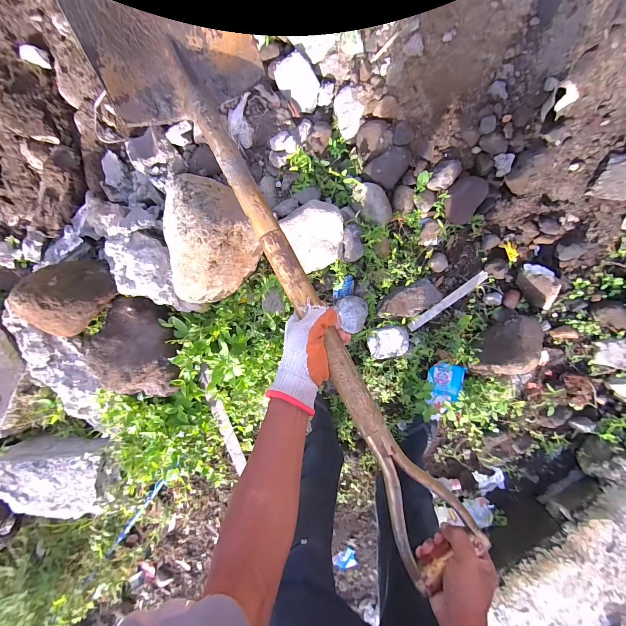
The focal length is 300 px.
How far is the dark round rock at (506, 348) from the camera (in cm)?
84.3
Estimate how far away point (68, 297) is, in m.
0.797
